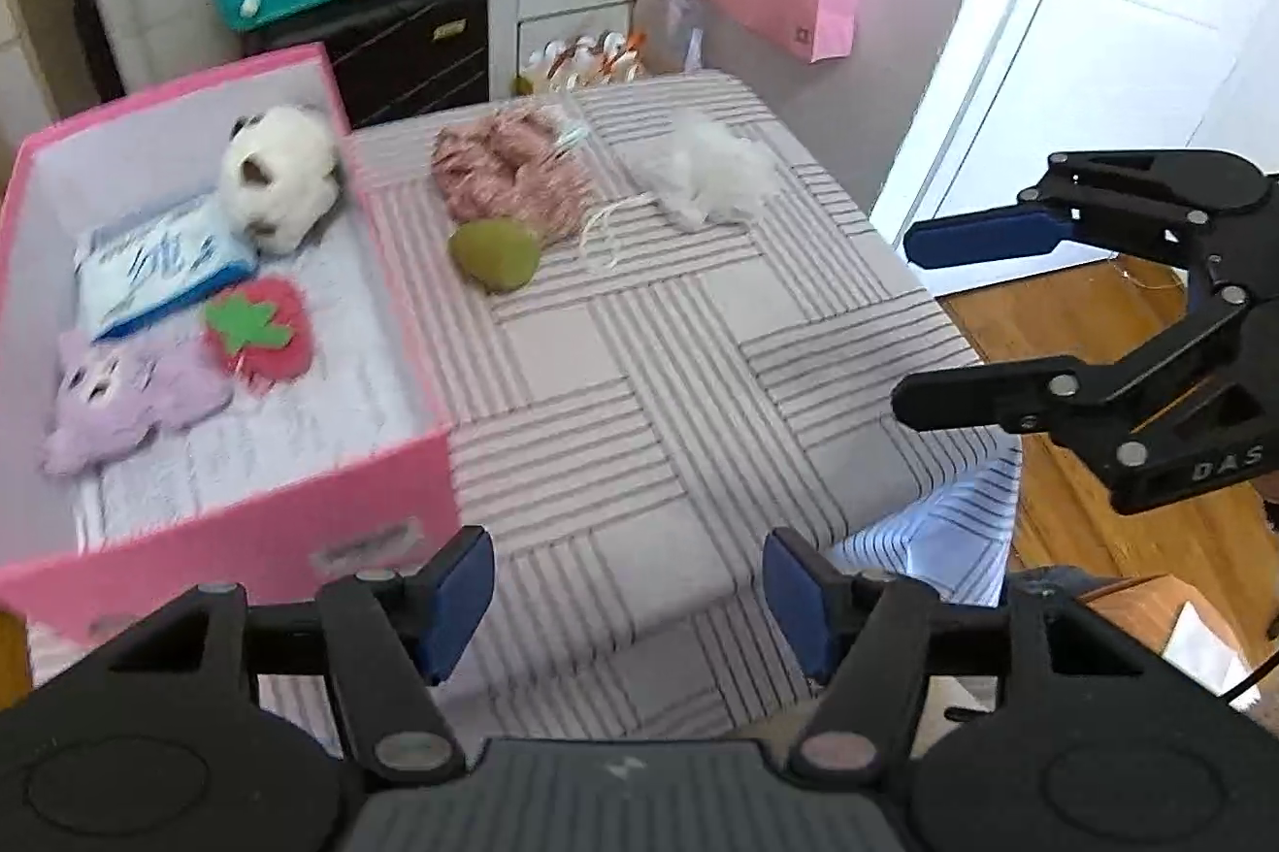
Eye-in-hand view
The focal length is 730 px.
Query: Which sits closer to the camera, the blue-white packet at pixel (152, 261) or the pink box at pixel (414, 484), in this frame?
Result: the pink box
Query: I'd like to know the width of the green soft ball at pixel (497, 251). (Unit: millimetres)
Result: 53 mm
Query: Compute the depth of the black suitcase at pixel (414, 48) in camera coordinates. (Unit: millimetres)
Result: 911 mm
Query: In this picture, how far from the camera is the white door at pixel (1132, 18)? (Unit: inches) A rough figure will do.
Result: 33 in
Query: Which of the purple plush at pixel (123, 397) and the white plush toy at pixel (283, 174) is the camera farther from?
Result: the white plush toy
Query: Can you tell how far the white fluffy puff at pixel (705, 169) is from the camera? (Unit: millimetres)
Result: 443 mm
